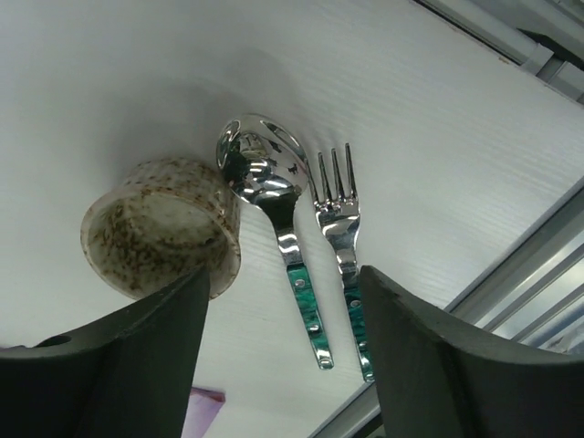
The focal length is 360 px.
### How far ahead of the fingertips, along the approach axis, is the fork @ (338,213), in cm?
approx. 4.6 cm

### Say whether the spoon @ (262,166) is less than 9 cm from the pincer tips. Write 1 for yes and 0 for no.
1

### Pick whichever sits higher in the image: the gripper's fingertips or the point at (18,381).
the gripper's fingertips

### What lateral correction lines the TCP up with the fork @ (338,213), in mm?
right: 29 mm

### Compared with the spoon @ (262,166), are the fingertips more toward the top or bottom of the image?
bottom

